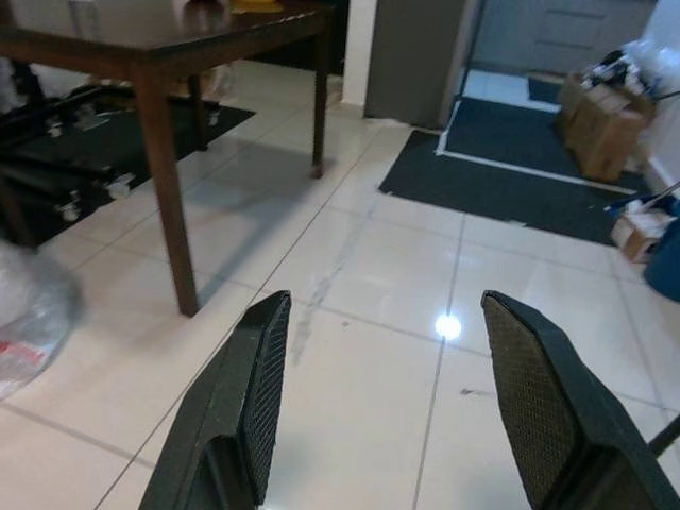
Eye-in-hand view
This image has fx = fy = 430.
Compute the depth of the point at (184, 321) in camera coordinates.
116.4 centimetres

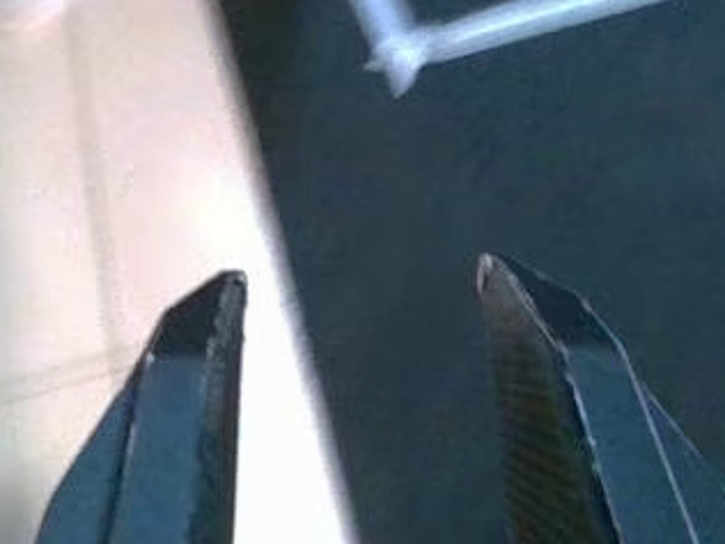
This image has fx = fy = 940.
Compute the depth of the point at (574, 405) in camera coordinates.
8.2 centimetres

